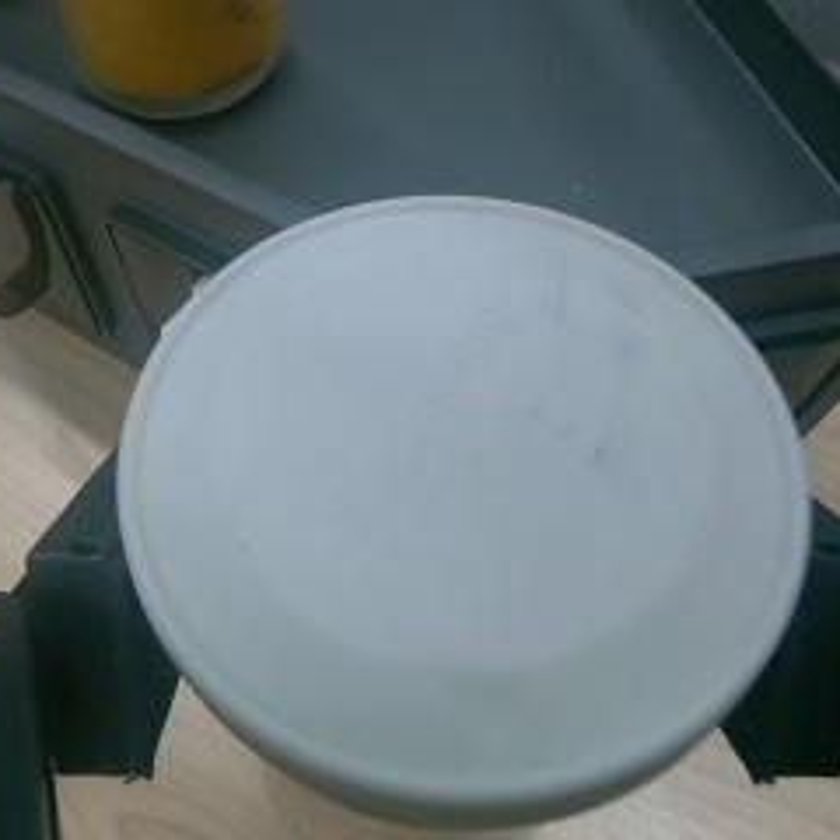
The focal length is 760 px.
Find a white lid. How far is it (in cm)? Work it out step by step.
Pixel: (467, 498)
Endpoints: (120, 512), (806, 512)
Apparent span = 806 − 120 = 686 px
Actual span ≈ 6.3 cm
Distance from the camera = focal length × actual span / apparent span = 760 × 6.3 / 686 = 7.0 cm
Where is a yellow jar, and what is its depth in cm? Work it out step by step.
Pixel: (173, 57)
Endpoints: (71, 59), (274, 59)
Apparent span = 274 − 71 = 203 px
Actual span ≈ 5.4 cm
Distance from the camera = focal length × actual span / apparent span = 760 × 5.4 / 203 = 20.2 cm
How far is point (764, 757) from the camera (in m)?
0.076
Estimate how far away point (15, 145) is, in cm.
21.1
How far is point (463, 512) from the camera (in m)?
0.069
